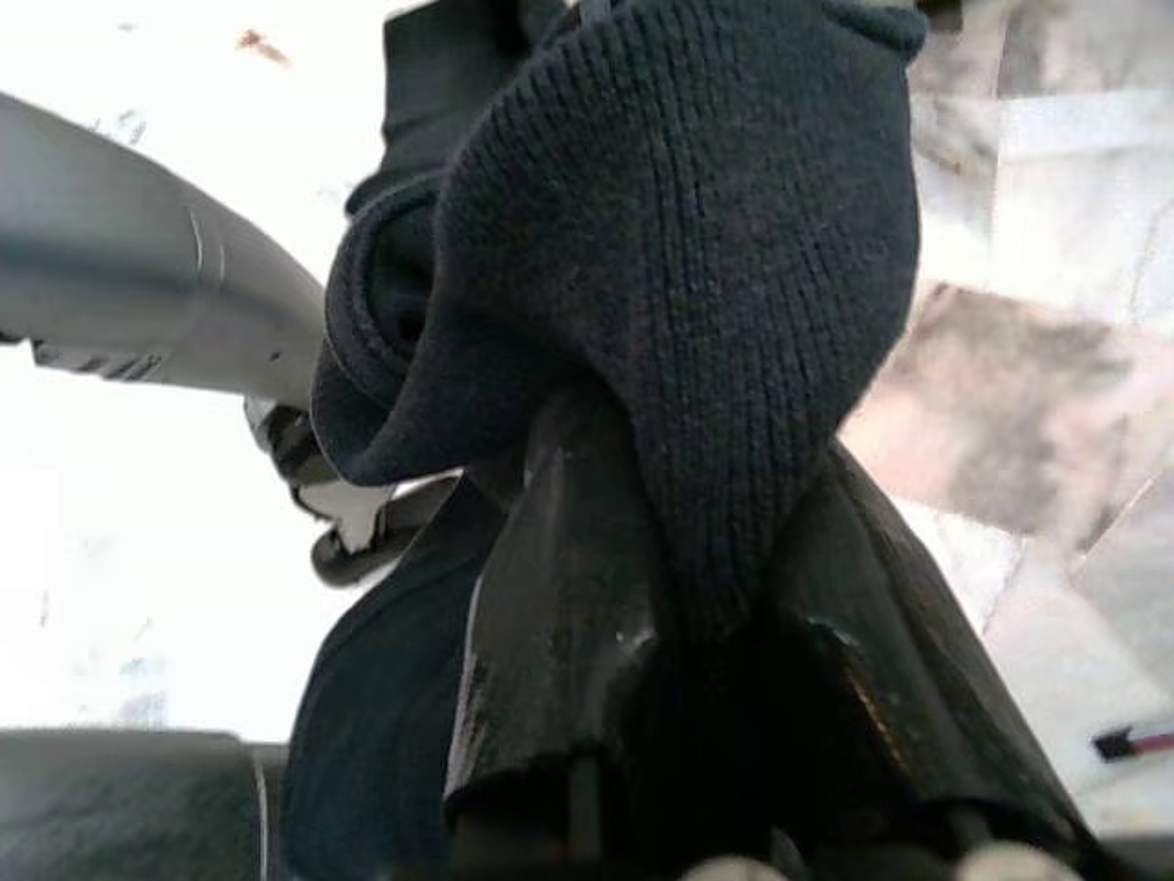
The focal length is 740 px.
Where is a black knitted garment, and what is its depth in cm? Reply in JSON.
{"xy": [679, 210], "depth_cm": 6.0}
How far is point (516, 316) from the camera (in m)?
0.075
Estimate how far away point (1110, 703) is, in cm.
70.8
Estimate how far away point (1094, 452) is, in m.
0.805
